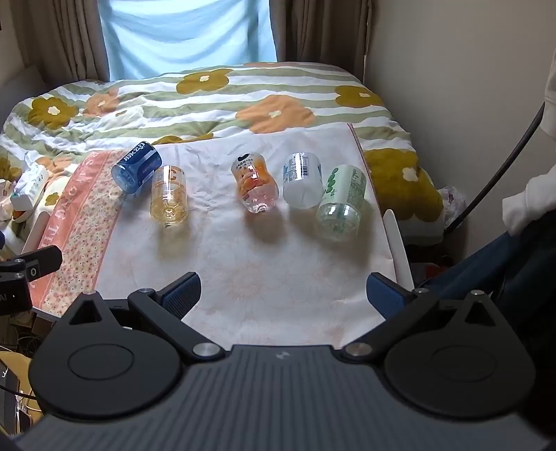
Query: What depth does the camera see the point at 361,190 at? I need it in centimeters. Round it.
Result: 36
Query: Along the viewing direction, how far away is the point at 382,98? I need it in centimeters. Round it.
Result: 121
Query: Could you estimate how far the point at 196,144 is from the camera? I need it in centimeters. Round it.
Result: 51
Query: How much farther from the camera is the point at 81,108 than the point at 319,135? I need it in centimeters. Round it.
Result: 47
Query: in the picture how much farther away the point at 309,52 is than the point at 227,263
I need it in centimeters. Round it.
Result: 98
